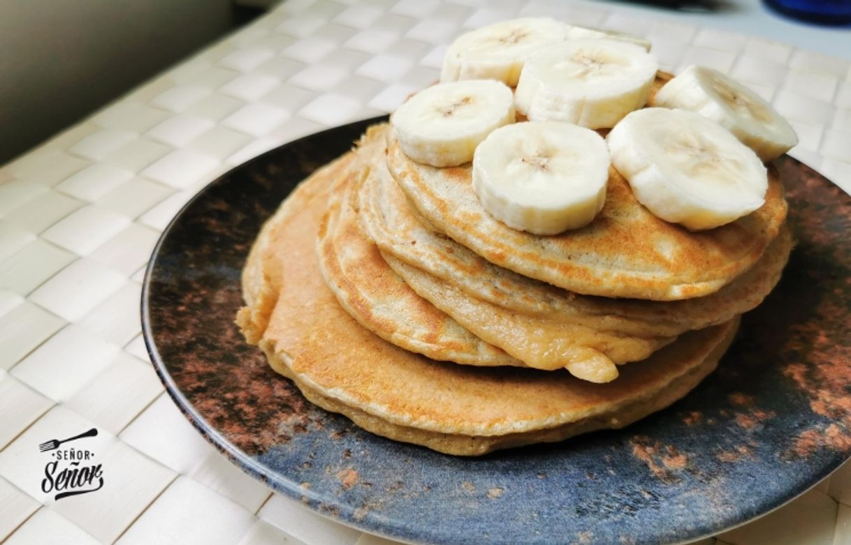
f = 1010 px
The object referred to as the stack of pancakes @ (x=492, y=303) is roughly 11.5 cm long.
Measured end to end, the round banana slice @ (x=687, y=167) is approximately 3.7 cm.
